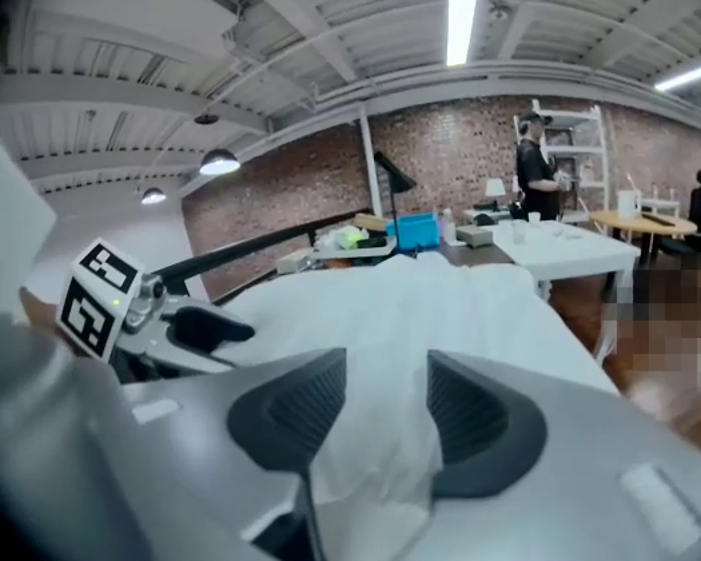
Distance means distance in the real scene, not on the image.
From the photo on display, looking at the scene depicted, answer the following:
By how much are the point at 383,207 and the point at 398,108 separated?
1474mm

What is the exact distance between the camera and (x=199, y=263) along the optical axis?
80.7cm

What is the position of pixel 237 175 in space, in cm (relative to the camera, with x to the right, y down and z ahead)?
(-244.8, -209.7, 367.7)

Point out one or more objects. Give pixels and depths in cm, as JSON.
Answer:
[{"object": "person", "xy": [538, 175], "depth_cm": 91.8}]

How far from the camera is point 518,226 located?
71.9 centimetres

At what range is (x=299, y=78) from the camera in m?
1.88

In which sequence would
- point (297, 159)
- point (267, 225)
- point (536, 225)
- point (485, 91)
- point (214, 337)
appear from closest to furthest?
point (214, 337) < point (536, 225) < point (485, 91) < point (297, 159) < point (267, 225)

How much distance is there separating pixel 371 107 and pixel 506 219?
240.9cm

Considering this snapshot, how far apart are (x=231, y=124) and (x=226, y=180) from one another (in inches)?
67.63

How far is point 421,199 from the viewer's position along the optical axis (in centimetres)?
256.1

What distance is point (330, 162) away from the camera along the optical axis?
286.8 cm

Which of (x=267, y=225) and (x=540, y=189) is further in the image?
(x=267, y=225)

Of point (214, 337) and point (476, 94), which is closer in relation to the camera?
point (214, 337)

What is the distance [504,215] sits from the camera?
1.61 m

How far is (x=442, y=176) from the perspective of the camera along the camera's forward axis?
7.631 ft

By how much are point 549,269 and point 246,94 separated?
3.76 meters

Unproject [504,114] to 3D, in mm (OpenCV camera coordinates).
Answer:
(1986, -2190, 1637)

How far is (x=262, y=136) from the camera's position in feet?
10.35
